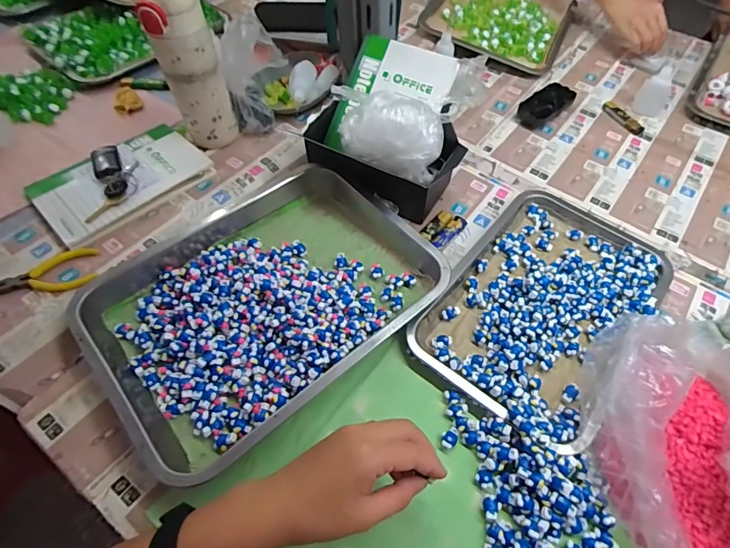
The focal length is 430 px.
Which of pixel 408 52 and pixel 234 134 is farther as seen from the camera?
pixel 234 134

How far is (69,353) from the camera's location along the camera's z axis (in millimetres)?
481

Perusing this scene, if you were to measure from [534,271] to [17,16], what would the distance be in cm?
119.2

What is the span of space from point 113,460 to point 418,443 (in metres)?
0.29

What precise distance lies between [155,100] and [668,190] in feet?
2.69

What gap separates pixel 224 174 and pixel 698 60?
2.954 ft

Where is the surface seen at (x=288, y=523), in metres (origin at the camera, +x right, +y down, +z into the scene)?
(-0.051, 0.167, 0.291)

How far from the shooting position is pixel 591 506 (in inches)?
14.46

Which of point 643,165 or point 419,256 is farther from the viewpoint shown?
point 643,165

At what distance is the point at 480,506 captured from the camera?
378mm

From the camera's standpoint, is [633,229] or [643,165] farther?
[643,165]

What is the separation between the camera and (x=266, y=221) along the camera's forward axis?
22.75 inches

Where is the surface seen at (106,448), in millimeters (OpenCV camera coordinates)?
(-246, 166, 426)

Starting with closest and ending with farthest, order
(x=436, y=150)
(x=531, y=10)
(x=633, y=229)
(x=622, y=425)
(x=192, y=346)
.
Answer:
(x=622, y=425), (x=192, y=346), (x=436, y=150), (x=633, y=229), (x=531, y=10)

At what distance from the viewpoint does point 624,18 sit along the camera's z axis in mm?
747

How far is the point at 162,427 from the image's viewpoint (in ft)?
1.42

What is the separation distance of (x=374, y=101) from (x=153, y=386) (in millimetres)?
389

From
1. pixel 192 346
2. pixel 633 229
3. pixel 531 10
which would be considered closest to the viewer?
pixel 192 346

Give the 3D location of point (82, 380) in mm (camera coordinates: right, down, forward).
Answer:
(-295, 112, 470)

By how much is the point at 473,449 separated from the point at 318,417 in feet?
0.51

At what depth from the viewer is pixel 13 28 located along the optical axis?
37.35 inches

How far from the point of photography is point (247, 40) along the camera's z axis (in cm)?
58.4

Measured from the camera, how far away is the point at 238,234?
1.838ft
